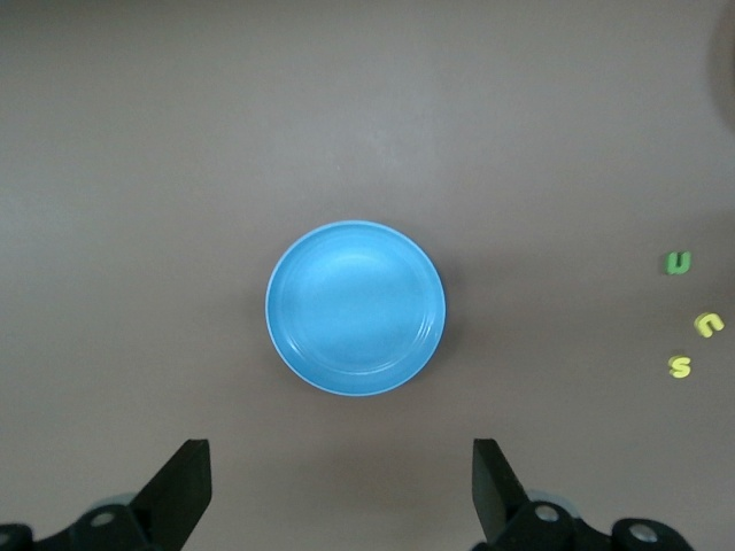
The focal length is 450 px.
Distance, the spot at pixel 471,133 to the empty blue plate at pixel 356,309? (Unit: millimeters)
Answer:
Looks like 229 mm.
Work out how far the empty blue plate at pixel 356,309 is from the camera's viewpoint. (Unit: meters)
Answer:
Roughly 0.506 m.
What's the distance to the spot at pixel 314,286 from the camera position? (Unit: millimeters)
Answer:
Somewhere near 502 mm.
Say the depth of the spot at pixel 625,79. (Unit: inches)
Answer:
Somewhere near 18.3 in.
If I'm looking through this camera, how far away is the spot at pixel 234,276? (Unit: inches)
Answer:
I'd say 20.1 in.
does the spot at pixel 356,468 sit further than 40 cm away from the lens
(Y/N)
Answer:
Y
